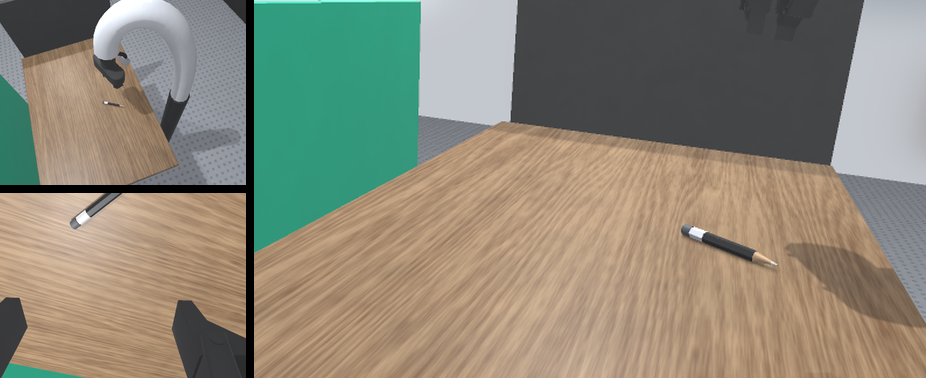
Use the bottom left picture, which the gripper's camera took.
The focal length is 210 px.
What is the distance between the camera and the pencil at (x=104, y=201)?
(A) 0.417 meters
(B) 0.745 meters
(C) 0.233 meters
C

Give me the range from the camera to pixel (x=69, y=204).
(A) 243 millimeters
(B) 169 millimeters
A

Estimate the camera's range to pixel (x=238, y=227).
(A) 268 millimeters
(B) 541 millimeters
A

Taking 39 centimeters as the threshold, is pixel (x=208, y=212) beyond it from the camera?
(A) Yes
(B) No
B

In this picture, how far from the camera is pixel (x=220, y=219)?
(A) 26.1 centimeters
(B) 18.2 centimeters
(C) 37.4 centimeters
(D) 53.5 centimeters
A

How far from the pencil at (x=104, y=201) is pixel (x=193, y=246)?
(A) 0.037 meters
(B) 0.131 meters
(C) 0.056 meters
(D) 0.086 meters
B

